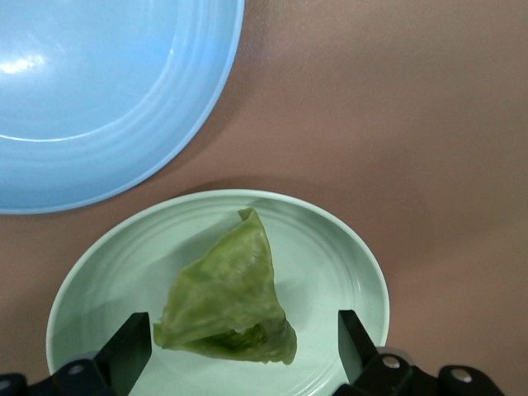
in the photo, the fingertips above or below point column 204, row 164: Below.
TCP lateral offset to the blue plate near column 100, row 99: 6.9 centimeters left.
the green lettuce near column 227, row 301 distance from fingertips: 2.5 centimeters.
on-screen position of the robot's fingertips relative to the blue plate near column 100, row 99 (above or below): Below.
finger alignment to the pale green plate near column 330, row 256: 5.0 centimeters right / 2.1 centimeters up.
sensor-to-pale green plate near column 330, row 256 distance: 19.4 centimeters.
